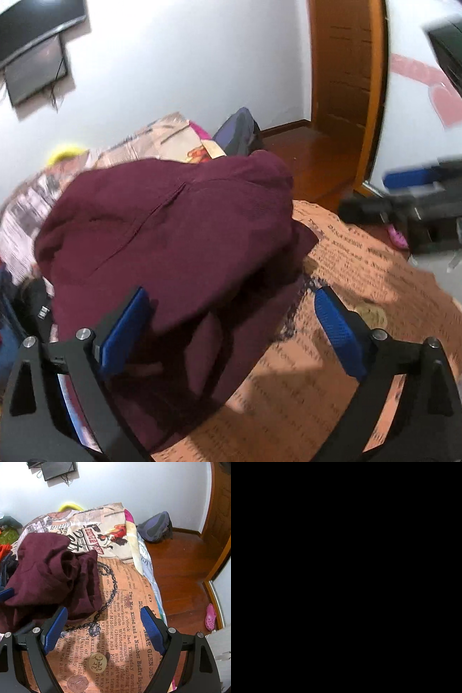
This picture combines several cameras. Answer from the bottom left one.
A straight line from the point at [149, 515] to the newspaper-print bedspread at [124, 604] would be 150.4 cm long.
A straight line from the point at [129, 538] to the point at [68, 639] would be 51.7 cm long.
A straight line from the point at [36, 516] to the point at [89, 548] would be 142.6 cm long.
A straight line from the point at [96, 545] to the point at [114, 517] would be 26.0 cm long.
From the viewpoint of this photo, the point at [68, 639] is 16.7 cm away.
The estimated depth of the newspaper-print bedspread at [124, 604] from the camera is 23.9 cm.
